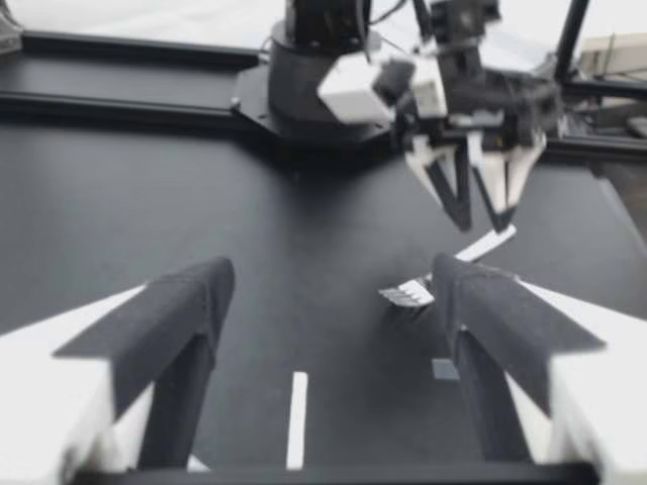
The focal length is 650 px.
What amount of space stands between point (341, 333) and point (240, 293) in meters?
0.088

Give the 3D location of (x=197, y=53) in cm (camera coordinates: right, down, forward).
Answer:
(-18.7, -23.9, 82.6)

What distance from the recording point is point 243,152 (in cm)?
67.2

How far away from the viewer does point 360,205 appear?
61.3cm

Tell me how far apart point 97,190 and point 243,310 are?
211 millimetres

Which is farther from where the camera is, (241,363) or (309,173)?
(309,173)

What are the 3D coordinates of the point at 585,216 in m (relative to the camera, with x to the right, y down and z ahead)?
(0.236, -0.022, 0.629)

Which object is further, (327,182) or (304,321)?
(327,182)

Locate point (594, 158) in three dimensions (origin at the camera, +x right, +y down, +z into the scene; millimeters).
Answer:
(281, -91, 721)

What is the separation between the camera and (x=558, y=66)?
0.847 m

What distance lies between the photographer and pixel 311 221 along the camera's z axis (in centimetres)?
58.8

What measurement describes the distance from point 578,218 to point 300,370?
0.330 meters

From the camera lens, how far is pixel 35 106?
69.8 cm

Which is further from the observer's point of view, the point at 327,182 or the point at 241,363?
the point at 327,182

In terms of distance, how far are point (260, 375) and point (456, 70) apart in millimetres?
244

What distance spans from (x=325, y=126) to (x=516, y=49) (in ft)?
1.301

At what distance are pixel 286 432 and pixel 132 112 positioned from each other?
43.4cm

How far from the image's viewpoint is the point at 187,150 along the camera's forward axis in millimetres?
665

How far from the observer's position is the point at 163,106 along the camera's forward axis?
0.708m

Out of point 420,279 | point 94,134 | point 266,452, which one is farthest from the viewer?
point 94,134

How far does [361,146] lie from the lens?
0.677m

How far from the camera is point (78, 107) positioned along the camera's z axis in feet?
2.289

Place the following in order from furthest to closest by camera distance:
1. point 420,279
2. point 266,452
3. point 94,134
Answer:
point 94,134 → point 420,279 → point 266,452
